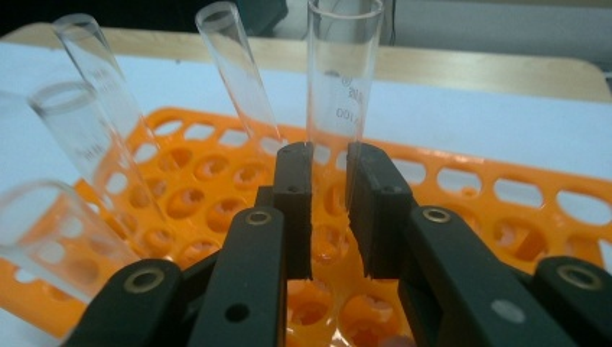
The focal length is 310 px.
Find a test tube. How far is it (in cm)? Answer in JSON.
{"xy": [217, 18], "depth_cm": 10.6}
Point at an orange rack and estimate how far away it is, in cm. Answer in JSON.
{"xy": [500, 214], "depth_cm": 12.0}
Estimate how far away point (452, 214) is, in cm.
7.6
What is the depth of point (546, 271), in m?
0.06
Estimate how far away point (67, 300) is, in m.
0.12
